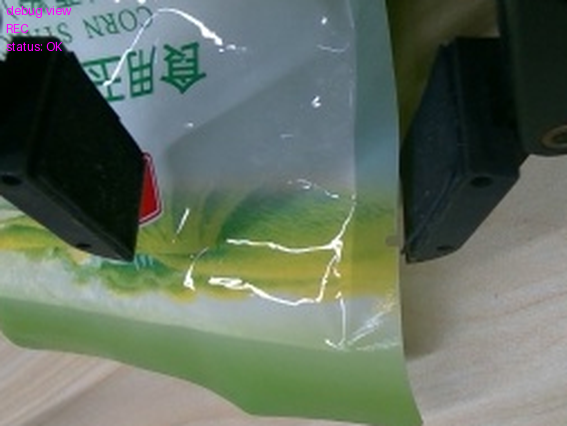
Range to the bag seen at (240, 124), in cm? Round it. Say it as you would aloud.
Nine centimetres.

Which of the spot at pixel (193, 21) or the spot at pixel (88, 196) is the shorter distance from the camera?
The spot at pixel (88, 196).

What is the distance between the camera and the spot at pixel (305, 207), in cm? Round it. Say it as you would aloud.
Nine centimetres.

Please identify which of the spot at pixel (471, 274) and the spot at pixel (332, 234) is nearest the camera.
The spot at pixel (332, 234).

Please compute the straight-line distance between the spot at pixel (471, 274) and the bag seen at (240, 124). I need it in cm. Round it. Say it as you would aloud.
Seven centimetres.

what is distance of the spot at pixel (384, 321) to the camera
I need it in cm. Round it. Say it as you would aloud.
Nine centimetres.

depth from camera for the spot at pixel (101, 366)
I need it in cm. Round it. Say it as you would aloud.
Seventeen centimetres.

